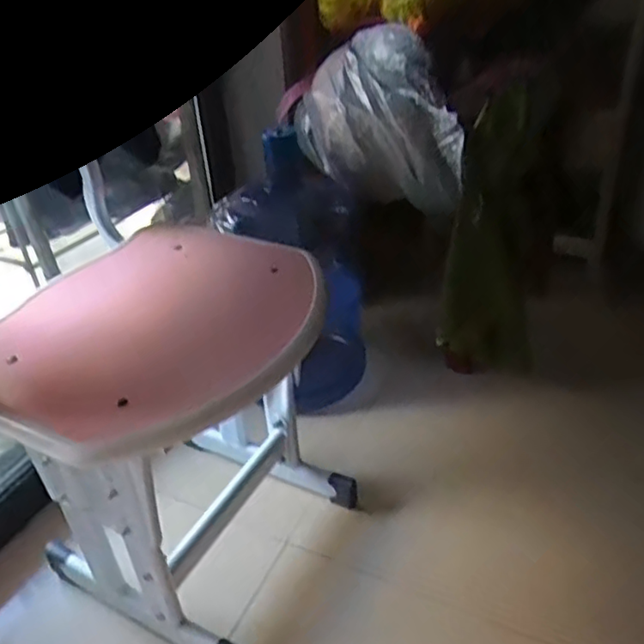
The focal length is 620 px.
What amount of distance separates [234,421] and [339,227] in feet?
1.30

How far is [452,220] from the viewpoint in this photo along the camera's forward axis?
951 mm

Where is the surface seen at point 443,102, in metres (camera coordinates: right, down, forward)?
(0.176, -0.318, 0.893)

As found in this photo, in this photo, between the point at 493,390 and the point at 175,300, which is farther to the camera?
the point at 493,390

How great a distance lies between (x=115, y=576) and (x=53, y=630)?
0.486 ft

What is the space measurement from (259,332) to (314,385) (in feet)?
2.08

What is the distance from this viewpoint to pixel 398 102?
90.7cm

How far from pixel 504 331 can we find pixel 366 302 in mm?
268

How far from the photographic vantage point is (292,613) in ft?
2.63

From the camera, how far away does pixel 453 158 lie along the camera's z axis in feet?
2.96

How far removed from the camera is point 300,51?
109.7cm

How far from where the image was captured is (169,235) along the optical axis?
0.82 meters

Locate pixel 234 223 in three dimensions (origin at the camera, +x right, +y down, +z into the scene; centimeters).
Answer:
(-14.4, -16.3, 102.0)

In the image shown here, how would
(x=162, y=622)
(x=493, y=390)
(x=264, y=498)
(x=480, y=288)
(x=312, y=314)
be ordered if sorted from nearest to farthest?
(x=312, y=314), (x=162, y=622), (x=264, y=498), (x=480, y=288), (x=493, y=390)

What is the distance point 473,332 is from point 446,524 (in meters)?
0.43

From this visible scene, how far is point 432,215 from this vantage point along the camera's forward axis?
961 millimetres

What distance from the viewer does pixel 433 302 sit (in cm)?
112.9

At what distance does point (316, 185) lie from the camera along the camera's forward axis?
1103 mm

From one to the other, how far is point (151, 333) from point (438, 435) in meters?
0.71

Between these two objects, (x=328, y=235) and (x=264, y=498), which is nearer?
(x=264, y=498)

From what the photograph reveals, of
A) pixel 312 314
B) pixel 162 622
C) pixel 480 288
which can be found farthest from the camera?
pixel 480 288

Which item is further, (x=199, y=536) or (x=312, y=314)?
(x=199, y=536)

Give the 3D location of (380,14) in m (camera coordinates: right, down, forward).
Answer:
(0.090, -0.470, 0.943)
